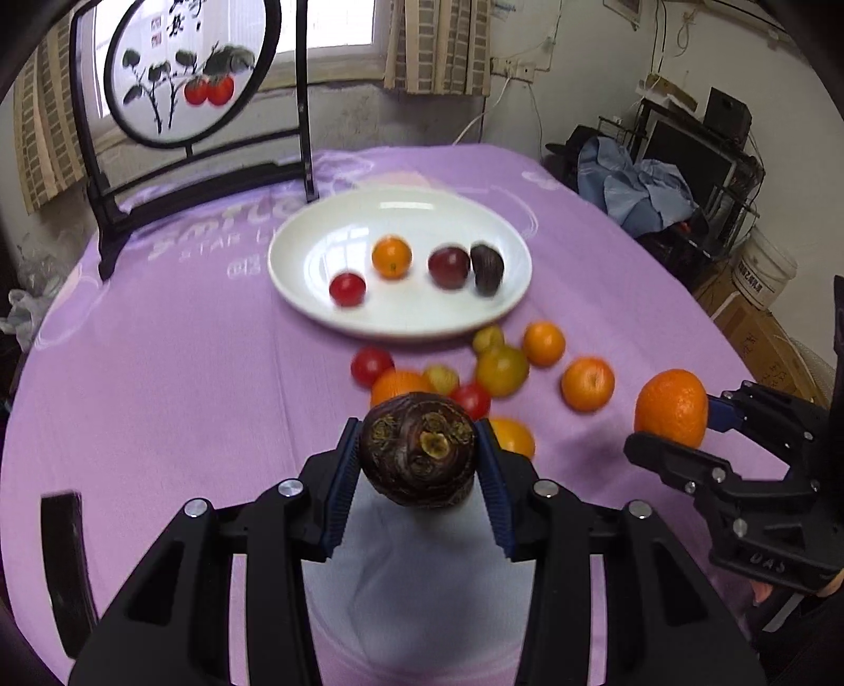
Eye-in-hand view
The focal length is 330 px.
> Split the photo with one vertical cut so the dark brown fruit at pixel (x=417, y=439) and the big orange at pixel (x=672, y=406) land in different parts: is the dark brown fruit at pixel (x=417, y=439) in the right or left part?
left
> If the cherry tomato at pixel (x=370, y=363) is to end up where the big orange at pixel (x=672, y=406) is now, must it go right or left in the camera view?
right
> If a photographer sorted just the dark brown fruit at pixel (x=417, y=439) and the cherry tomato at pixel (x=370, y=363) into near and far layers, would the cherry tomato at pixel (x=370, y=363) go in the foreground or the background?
the background
